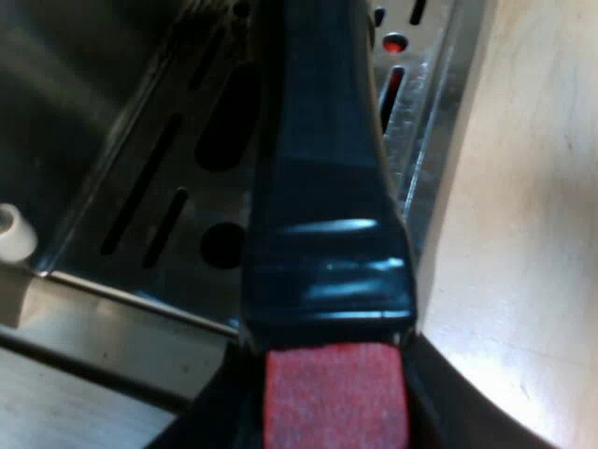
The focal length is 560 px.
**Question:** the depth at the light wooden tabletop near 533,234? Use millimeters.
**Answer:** Approx. 267 millimeters

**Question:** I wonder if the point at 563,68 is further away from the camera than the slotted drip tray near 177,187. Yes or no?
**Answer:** Yes

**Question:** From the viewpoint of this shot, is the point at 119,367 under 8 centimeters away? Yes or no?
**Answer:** No

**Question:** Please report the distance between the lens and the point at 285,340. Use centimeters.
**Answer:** Approx. 8.1 centimeters

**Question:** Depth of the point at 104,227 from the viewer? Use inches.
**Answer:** Approx. 8.2 inches

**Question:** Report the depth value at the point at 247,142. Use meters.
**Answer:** Approx. 0.226 meters

